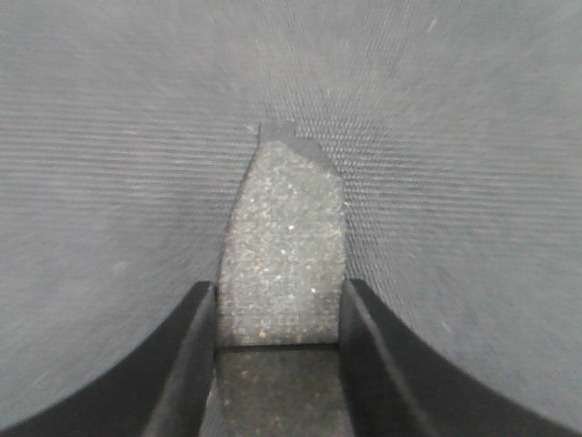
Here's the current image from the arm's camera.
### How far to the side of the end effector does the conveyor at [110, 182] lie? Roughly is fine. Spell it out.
six centimetres to the left

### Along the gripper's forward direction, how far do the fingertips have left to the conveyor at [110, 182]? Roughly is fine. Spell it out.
six centimetres

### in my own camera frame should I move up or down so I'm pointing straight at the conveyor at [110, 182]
up

